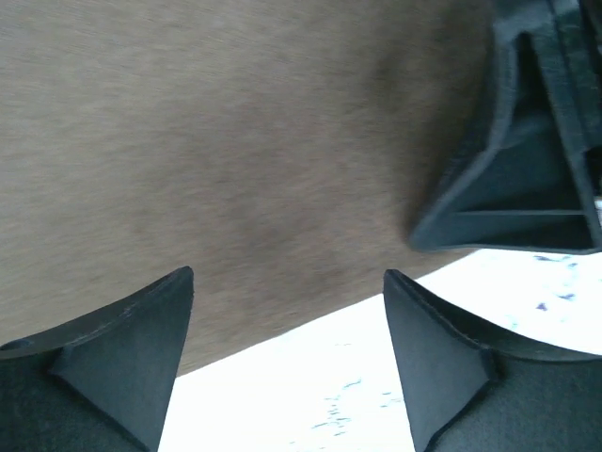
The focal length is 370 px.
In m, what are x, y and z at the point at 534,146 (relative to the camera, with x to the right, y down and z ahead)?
(0.080, -0.029, 0.127)

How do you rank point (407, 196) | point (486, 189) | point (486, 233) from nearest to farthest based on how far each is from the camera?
point (486, 189)
point (486, 233)
point (407, 196)

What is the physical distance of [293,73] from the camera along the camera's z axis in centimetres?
16.6

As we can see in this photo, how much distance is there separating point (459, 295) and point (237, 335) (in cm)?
13.4

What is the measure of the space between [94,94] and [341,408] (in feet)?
0.767

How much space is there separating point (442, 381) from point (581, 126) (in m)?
0.081

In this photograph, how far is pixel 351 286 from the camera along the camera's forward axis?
21.1 centimetres

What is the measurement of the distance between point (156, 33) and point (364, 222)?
13.1cm

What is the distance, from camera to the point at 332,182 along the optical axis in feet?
0.613

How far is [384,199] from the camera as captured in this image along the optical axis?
192 mm

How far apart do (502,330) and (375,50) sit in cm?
13.1

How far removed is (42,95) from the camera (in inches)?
6.47

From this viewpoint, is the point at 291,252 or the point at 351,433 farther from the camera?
the point at 351,433

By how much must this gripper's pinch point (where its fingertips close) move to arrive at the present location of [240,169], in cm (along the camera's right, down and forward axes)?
(-2.5, -4.9, 3.3)

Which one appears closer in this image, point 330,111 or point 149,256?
point 330,111

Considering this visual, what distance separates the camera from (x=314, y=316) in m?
0.219

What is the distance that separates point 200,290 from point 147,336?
107 mm

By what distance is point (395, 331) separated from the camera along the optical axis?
0.124 meters

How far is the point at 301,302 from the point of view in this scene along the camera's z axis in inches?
8.43

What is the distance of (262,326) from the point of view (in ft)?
0.720

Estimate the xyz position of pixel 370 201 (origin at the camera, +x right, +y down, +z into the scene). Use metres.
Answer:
(0.034, -0.015, 0.192)

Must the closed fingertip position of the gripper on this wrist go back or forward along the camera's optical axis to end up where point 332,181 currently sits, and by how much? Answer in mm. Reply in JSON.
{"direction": "forward", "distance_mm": 38}

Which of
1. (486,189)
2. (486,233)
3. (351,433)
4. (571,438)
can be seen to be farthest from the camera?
(351,433)

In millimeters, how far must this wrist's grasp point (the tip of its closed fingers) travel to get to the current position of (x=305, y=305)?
71

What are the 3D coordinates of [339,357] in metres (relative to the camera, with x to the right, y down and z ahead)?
(0.022, 0.080, 0.232)

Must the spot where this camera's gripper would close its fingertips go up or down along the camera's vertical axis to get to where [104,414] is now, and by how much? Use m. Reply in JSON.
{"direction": "down", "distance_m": 0.022}

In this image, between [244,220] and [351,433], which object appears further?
[351,433]
